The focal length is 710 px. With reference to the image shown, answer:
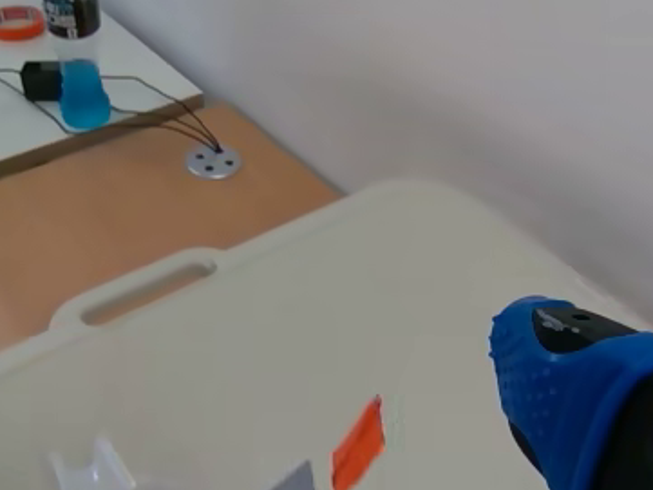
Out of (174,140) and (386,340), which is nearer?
(386,340)

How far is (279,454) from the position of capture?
0.40 metres

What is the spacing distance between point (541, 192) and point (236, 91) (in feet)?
1.67

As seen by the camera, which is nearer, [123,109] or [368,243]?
[368,243]

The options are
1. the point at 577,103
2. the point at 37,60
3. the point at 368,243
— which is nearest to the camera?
the point at 368,243

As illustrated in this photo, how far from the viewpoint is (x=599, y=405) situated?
0.09 m

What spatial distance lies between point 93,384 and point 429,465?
207 millimetres

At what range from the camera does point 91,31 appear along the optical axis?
36.00 inches

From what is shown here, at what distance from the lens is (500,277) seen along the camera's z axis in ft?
1.75

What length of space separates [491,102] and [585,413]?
64.7 centimetres

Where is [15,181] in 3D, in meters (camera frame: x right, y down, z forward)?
(-0.403, -0.083, 0.896)

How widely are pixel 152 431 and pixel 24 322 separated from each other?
1.297 ft

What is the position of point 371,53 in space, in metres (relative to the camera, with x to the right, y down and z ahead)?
(0.048, -0.209, 0.803)

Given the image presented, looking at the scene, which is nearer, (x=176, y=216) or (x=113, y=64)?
(x=176, y=216)

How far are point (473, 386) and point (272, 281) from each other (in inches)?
6.06

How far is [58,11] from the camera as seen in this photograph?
873 millimetres

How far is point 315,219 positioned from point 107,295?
0.555 feet

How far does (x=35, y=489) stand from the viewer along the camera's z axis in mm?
366

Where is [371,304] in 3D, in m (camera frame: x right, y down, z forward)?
(0.031, 0.042, 0.496)

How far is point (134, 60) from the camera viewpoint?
1124 millimetres

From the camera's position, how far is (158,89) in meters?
1.07

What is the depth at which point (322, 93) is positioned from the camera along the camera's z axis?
89.4 cm

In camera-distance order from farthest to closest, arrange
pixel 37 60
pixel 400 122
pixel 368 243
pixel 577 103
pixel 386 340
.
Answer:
pixel 37 60
pixel 400 122
pixel 577 103
pixel 368 243
pixel 386 340
